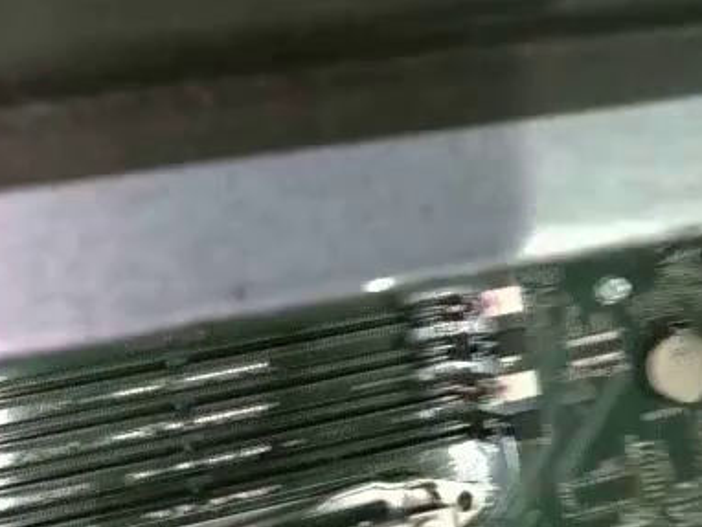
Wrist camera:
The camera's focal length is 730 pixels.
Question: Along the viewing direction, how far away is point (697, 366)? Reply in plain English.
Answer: 21.8 centimetres from the camera.

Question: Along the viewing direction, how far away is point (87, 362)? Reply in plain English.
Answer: 16.7 centimetres from the camera.

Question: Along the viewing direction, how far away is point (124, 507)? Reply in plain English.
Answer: 16.7 centimetres from the camera.

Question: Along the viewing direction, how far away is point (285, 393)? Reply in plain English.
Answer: 18.0 centimetres from the camera.

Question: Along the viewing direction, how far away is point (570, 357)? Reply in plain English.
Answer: 20.7 centimetres from the camera.

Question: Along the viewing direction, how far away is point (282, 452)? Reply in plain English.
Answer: 17.8 centimetres from the camera.

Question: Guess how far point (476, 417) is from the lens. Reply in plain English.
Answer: 19.5 centimetres, roughly.

